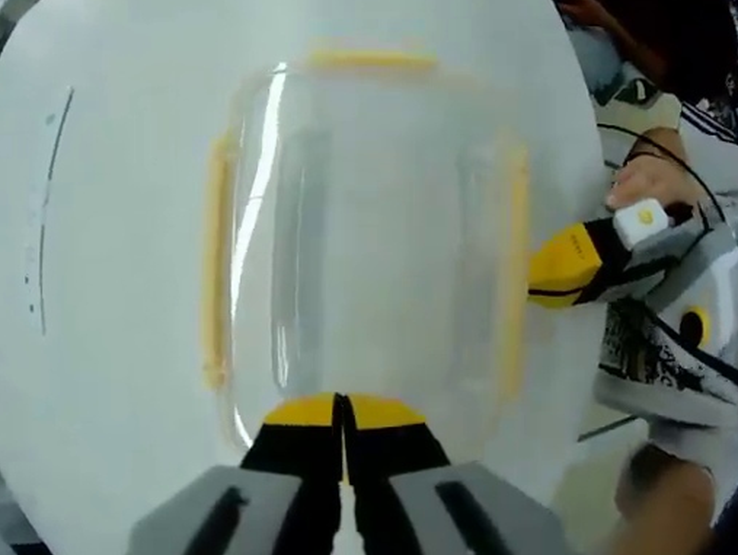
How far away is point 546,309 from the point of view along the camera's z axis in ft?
0.649

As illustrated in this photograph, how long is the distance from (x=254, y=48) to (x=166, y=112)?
0.088 m

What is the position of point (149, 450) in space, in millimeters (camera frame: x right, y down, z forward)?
(-193, 167, 195)

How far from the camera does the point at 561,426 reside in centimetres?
20.4

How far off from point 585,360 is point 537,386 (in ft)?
0.169

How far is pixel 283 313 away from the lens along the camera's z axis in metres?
0.192

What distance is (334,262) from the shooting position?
19.2 cm

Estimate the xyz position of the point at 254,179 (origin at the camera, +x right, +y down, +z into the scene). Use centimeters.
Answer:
(-7.6, -6.4, 18.7)

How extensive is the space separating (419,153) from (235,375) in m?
0.197

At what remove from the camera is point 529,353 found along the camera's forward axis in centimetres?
19.9

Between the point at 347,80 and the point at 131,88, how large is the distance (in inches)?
8.02

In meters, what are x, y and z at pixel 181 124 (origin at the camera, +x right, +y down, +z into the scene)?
(-0.142, -0.116, 0.182)

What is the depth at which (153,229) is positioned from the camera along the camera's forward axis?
186 mm

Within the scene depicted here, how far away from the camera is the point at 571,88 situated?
0.190 m

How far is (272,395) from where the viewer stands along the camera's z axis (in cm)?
19.5

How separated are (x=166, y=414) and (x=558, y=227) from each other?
33.7 centimetres

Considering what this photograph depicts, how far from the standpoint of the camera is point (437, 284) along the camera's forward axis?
194 millimetres

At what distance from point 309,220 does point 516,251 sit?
5.55 inches
